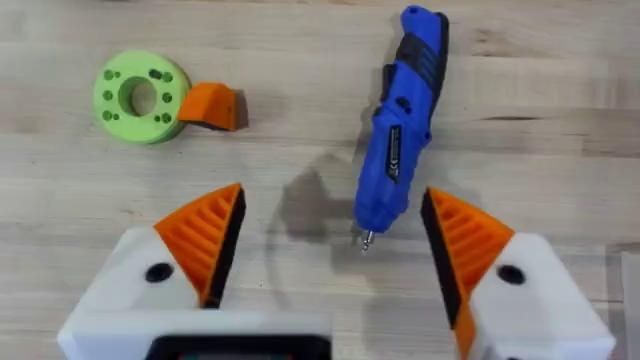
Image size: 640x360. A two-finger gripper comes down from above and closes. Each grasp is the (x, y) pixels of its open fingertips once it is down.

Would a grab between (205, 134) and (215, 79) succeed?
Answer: Yes

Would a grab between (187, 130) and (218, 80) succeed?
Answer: Yes

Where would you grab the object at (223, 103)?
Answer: [[205, 146], [208, 66]]

